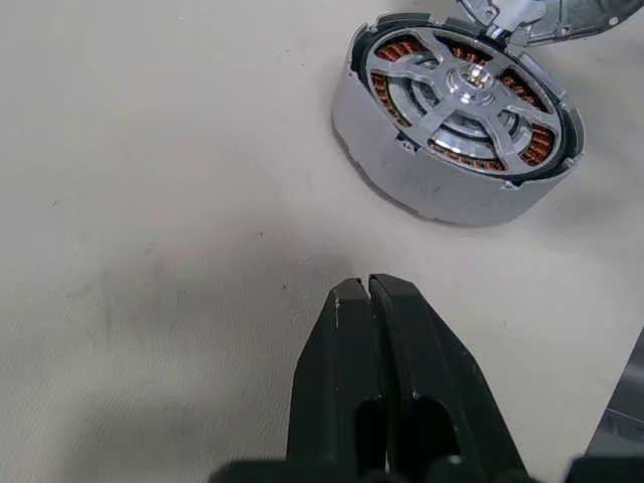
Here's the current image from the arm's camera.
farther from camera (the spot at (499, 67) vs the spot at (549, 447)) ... the spot at (499, 67)
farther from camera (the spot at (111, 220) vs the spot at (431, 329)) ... the spot at (111, 220)
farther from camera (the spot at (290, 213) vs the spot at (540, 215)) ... the spot at (540, 215)
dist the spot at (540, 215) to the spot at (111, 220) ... 15.3 cm
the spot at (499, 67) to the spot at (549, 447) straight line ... 13.5 cm
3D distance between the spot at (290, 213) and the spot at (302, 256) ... 1.6 cm
